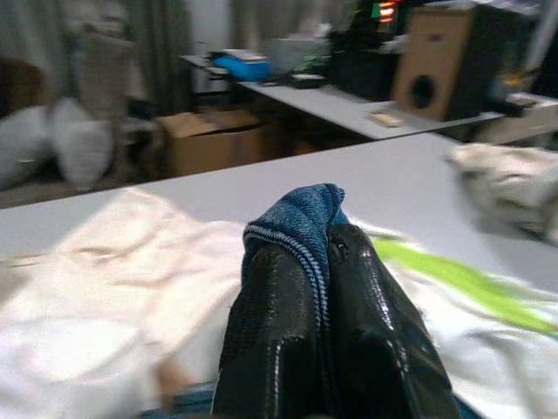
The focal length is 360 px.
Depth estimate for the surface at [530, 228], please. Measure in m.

The surface at [530, 228] sits about 0.593 meters away.

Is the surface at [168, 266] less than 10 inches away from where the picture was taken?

no

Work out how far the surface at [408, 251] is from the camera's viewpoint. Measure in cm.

That's 51.0 centimeters.

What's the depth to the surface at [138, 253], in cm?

Around 47.0 centimeters.

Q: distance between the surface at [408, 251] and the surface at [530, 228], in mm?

About 253 millimeters apart.

